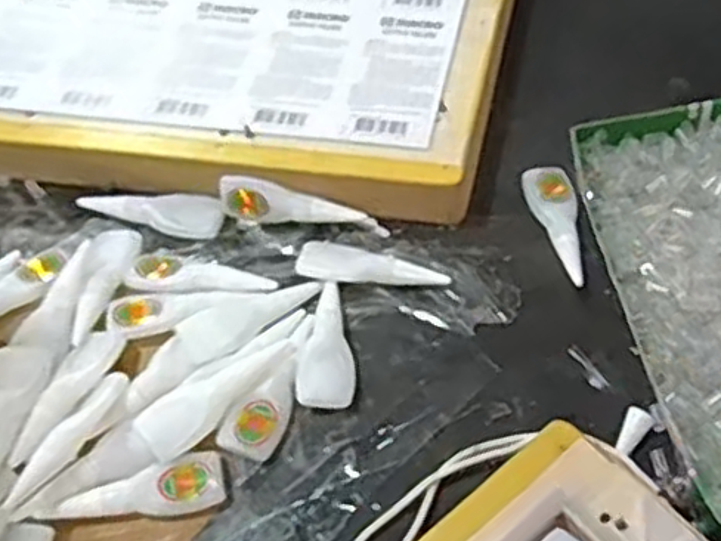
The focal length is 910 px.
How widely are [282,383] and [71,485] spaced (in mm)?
112

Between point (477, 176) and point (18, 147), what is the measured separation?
11.17 inches

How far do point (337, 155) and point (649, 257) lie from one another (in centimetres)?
19.0

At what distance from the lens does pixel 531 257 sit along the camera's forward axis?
1.711 feet

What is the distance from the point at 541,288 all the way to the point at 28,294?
11.37 inches

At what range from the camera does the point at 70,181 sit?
1.985 feet

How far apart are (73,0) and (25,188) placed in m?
0.14

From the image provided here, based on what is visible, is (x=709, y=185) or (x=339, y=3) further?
(x=339, y=3)

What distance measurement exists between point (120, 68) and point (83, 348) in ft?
0.65

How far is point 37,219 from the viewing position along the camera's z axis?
59.5cm

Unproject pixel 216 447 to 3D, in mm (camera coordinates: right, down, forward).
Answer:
(-72, 90, 475)

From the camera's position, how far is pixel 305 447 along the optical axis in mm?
480

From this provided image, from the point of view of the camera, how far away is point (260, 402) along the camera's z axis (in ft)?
1.58

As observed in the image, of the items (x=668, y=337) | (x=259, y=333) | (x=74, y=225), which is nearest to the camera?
(x=668, y=337)

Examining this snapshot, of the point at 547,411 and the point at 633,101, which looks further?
the point at 633,101

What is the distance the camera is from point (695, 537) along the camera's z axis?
38.5 cm

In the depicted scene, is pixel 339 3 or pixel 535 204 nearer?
pixel 535 204

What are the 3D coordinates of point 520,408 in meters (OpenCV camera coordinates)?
(0.086, 0.074, 0.475)

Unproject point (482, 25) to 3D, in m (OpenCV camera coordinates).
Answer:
(0.079, -0.155, 0.588)

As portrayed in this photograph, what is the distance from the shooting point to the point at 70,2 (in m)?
0.66

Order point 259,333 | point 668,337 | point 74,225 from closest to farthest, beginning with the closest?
point 668,337 < point 259,333 < point 74,225

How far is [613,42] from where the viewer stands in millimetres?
614

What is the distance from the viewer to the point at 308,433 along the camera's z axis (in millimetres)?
484
